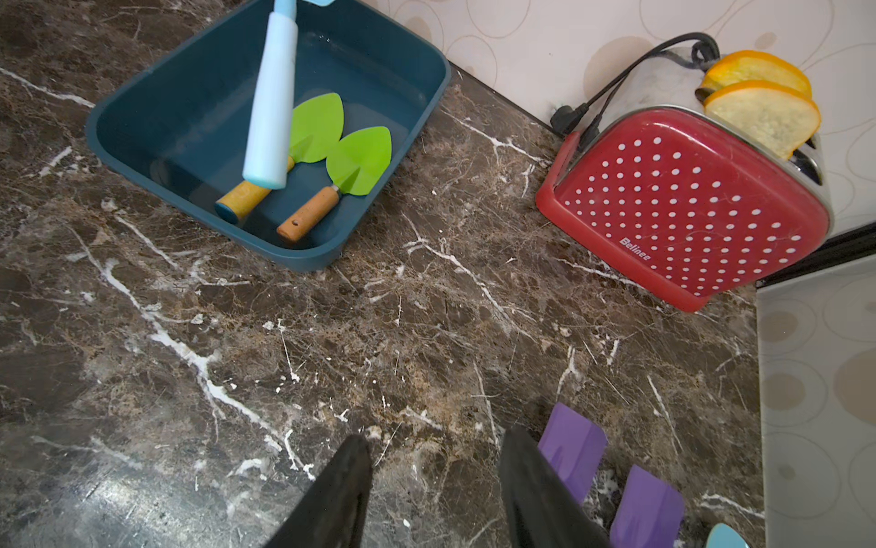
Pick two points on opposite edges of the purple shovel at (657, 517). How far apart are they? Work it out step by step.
Physical size ≈ 6.8 cm
Edges: (620, 504), (680, 525)
Size in pixels = √((680 − 620)² + (525 − 504)²) = 64 px
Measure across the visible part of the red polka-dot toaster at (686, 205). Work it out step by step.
Physical size ≈ 20.5 cm
Edges: (644, 287), (728, 126)
Size in pixels = √((728 − 644)² + (287 − 126)²) = 182 px
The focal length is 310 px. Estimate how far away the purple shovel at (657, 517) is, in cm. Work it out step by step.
Depth = focal length × physical size / size in pixels = 310 × 6.8 / 64 = 32.9 cm
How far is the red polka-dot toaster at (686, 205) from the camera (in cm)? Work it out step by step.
Depth = focal length × physical size / size in pixels = 310 × 20.5 / 182 = 34.9 cm
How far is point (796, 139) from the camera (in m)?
0.302
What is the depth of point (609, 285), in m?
0.444
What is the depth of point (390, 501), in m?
0.283
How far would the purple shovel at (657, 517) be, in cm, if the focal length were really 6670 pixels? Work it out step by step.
Depth = focal length × physical size / size in pixels = 6670 × 6.8 / 64 = 708.7 cm
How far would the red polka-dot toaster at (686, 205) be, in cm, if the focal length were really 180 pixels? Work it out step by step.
Depth = focal length × physical size / size in pixels = 180 × 20.5 / 182 = 20.3 cm
